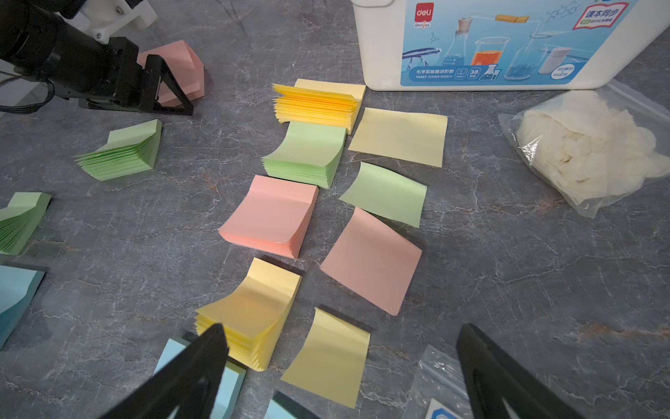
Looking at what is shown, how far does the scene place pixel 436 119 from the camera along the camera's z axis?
0.282m

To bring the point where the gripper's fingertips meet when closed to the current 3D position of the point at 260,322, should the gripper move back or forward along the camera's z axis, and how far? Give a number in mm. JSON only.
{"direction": "forward", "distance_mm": 100}

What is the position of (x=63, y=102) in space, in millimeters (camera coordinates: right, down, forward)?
(-518, -174, 438)

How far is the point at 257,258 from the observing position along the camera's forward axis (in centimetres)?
23.9

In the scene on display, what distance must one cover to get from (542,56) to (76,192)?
60.1cm

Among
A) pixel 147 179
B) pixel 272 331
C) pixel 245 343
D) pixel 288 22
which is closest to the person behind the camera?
pixel 245 343

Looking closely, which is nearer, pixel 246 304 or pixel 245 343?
pixel 245 343

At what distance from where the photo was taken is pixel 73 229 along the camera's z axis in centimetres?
30.6

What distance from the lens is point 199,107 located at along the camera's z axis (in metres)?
0.372

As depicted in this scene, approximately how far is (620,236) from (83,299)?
0.544 m

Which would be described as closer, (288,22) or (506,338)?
(506,338)

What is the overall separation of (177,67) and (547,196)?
0.512 meters

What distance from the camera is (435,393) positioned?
181 millimetres

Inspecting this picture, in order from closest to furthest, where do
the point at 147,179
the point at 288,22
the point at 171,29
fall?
1. the point at 147,179
2. the point at 288,22
3. the point at 171,29

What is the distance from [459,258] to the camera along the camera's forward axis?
22.1cm

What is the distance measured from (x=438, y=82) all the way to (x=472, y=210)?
152mm

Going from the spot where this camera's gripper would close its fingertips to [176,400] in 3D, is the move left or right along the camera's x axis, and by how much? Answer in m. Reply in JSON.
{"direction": "left", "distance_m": 0.050}

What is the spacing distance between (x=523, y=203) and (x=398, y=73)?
191 millimetres

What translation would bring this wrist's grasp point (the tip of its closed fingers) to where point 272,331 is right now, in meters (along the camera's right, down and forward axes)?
(-0.058, 0.049, 0.102)

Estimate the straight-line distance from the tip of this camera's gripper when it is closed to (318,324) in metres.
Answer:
0.130

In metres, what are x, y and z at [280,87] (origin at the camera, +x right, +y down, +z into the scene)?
(-0.077, -0.137, 0.298)

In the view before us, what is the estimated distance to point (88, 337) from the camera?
242mm

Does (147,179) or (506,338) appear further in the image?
(147,179)

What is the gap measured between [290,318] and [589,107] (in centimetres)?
35.6

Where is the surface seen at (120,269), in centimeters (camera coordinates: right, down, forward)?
(-25.3, 7.0, 27.0)

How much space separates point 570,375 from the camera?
0.176 m

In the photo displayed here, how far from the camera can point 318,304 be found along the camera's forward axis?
22.3cm
